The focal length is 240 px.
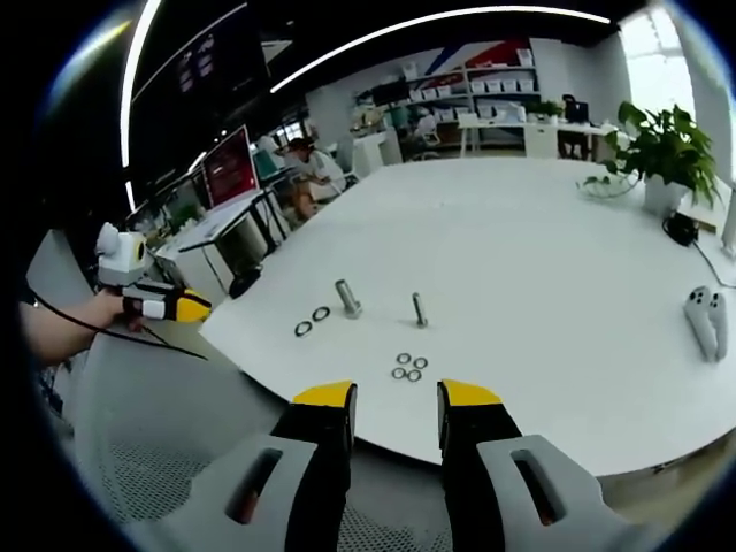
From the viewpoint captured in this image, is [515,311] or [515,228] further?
[515,228]

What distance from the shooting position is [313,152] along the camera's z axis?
207.2 centimetres

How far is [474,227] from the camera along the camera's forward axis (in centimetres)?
52.2

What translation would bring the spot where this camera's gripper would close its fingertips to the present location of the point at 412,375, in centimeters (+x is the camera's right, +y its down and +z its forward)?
(2.2, 6.9, 15.7)

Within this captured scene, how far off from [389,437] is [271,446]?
219mm

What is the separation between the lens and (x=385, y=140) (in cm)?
354.4

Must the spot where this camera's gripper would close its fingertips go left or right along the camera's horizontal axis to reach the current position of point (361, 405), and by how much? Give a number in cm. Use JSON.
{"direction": "left", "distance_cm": 4.1}

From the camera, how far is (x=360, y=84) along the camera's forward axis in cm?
412.8

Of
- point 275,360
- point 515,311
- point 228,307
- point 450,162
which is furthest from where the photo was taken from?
point 450,162

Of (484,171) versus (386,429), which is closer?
(386,429)

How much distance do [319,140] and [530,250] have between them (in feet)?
18.996

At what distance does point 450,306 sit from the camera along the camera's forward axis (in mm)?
359

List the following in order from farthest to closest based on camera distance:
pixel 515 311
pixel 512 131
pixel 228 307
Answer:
pixel 512 131 → pixel 228 307 → pixel 515 311

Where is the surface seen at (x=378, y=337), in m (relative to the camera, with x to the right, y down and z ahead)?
(-0.010, 0.090, 0.349)

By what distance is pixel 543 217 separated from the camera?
1.579 feet

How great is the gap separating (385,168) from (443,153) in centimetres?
371.8

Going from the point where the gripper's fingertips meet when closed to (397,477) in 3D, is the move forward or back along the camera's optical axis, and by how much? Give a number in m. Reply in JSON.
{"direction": "forward", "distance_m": 0.060}

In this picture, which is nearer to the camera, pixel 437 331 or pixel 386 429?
pixel 386 429

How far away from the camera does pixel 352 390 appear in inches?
3.74

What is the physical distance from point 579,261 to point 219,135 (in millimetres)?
6017

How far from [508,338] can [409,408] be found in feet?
0.509

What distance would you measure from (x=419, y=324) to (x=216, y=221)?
734mm

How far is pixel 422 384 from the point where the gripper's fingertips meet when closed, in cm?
16.6

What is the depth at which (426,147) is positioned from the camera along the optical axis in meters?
4.224

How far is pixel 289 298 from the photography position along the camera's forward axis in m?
0.492

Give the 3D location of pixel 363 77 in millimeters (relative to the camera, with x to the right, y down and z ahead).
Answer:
(-483, -4372, 4031)

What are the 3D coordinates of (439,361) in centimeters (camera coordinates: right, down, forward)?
(6.8, 10.9, 29.1)
